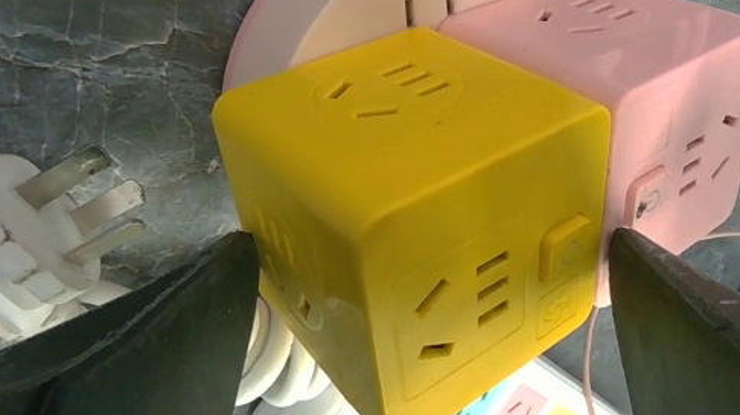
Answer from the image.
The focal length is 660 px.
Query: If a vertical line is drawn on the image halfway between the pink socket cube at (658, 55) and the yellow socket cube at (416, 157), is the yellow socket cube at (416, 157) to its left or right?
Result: left
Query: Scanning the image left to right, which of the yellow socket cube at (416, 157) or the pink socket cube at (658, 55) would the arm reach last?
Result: the pink socket cube
